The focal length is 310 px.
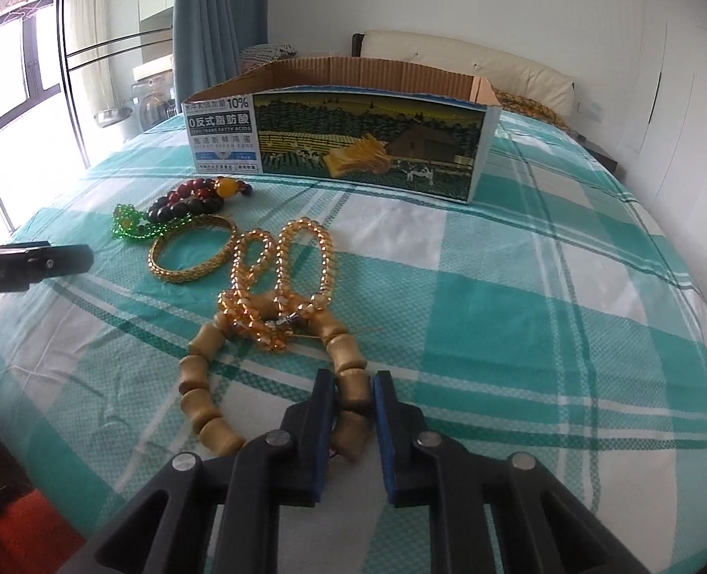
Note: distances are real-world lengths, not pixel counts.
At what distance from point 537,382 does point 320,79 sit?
428 mm

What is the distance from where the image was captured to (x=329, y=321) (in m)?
0.139

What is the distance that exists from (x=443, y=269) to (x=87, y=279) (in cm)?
25.6

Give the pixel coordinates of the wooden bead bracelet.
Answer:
[201,377]

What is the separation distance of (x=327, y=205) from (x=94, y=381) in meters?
0.198

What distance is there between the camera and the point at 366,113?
207 mm

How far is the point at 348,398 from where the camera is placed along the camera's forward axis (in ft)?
0.339

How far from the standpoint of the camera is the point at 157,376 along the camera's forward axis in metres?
0.124

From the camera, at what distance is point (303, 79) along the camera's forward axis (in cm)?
36.0

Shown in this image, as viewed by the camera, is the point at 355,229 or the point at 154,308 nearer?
the point at 154,308

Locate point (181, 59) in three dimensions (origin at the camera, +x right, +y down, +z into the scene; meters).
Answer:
(-0.990, -1.339, 1.218)

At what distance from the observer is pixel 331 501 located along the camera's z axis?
92mm

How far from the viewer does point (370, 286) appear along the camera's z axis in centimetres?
17.0

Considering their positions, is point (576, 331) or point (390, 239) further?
point (390, 239)

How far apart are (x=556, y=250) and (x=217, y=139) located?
313mm

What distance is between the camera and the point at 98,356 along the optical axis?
0.126 meters

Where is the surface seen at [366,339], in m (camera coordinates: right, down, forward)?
(0.006, 0.025, 0.145)
